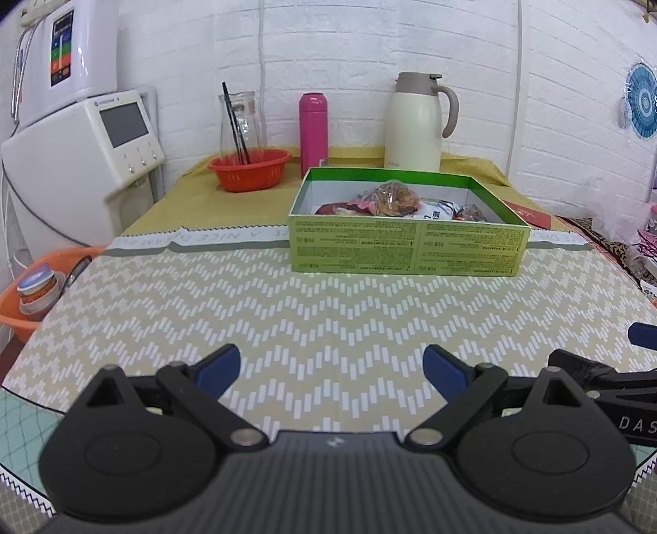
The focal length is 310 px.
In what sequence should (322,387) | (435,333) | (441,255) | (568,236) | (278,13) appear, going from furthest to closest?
(278,13) > (568,236) > (441,255) > (435,333) > (322,387)

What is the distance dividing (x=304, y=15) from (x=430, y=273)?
0.656 meters

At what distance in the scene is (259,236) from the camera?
1.383ft

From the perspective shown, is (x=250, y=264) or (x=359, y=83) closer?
(x=250, y=264)

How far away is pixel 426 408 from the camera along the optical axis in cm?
20.0

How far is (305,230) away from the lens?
31.7 cm

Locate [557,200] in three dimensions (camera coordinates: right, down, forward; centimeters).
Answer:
(71.9, -23.7, 79.7)

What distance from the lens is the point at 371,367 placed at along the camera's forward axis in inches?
9.21

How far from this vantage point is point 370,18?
1.755ft

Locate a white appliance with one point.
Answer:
(82, 164)

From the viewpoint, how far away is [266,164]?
1.824ft

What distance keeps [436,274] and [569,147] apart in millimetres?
810

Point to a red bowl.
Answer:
[248, 169]

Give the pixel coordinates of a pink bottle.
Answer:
(313, 127)

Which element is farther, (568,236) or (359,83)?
(359,83)

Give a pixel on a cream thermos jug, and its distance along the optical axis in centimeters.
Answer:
[414,123], 58.1 centimeters

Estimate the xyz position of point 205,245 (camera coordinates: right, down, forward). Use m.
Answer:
(-0.187, -0.039, 0.402)

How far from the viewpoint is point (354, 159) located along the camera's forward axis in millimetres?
724

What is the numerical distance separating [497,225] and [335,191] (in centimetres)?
28.1

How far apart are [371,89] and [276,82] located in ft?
0.750

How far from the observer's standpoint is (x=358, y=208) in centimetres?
38.4

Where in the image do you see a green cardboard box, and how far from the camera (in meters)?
(407, 246), 0.323 meters
